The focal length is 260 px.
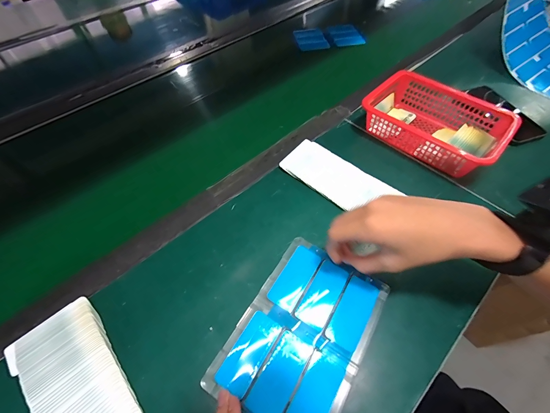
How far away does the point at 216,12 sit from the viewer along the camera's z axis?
1275 millimetres

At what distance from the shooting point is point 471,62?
662 mm

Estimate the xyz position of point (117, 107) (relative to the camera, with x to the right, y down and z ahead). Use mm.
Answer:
(-359, -226, 601)

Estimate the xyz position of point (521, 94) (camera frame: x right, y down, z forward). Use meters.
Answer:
(0.561, -0.253, 0.600)

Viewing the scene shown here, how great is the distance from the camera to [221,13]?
1.298 m

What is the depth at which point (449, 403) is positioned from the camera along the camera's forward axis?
1.318ft

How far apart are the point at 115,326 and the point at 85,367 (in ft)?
0.155

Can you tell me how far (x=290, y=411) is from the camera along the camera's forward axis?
0.261 meters

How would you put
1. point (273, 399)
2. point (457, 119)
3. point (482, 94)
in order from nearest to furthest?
point (273, 399) < point (457, 119) < point (482, 94)

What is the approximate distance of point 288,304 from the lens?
0.322m

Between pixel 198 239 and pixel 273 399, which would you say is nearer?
pixel 273 399

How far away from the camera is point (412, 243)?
0.246 metres

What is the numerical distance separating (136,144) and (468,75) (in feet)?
2.816

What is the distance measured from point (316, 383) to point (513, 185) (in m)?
0.458

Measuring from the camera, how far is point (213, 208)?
421mm

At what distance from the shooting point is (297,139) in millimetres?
500

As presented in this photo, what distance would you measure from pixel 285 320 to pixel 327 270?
3.22 inches

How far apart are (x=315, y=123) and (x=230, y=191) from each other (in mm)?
227

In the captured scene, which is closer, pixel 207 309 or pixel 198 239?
pixel 207 309

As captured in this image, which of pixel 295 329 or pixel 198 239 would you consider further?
pixel 198 239

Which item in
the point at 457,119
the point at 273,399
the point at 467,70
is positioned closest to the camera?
the point at 273,399

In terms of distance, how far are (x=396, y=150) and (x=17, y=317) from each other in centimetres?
62.0

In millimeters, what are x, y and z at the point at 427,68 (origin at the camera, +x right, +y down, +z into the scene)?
(435, -394, 755)
